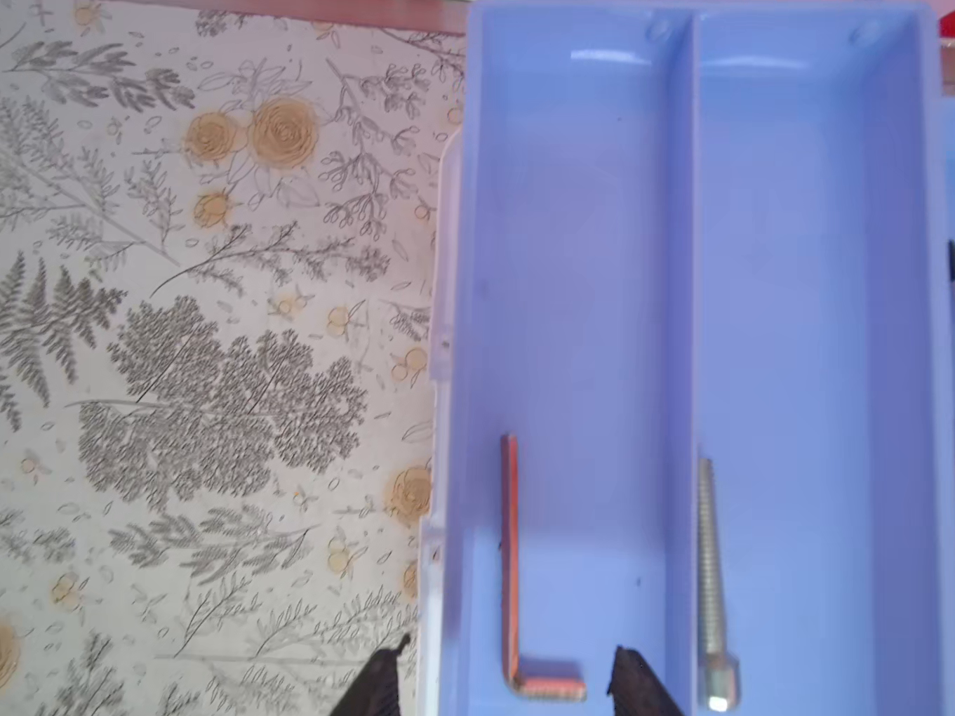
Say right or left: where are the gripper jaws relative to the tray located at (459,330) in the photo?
right
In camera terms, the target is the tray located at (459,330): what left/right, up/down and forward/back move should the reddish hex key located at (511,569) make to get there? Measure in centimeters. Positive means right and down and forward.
-1.4, -6.1, -1.0
